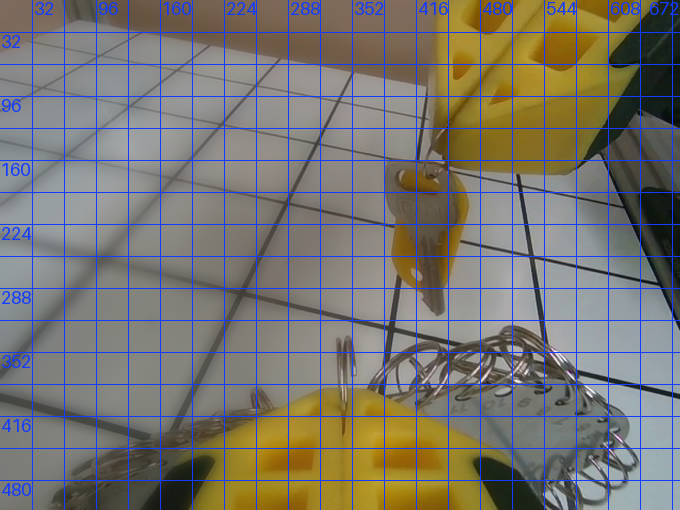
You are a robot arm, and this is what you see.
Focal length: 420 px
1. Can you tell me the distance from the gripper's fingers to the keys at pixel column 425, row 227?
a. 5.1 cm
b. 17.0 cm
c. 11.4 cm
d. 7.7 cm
a.
